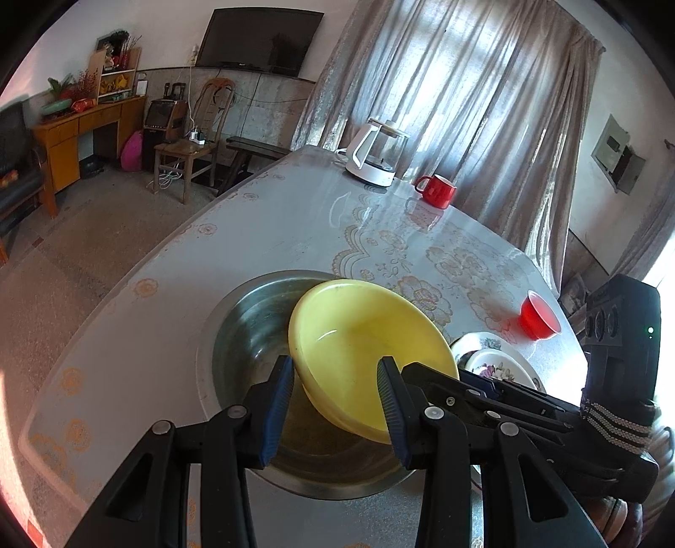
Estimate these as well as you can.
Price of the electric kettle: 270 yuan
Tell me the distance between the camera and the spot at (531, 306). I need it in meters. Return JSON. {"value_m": 0.384}
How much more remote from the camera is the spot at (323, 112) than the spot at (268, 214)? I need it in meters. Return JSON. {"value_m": 1.155}
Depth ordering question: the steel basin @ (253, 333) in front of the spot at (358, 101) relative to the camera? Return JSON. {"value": true}
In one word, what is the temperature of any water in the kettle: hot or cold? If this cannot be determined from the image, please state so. Unknown
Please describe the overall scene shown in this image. The image shows a room with a large table covered by a floral-patterned surface, on which kitchenware such as bowls, a basin, plates, a mug and a kettle is arranged. A black gripper extends into the foreground. In the background are a wall-mounted television, a wooden desk, chairs and a curtained window.
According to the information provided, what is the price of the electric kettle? 270 yuan
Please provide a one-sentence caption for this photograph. A black gripper is positioned at a yellow bowl over a metal basin on a table.
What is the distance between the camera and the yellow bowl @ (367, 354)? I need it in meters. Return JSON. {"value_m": 0.190}
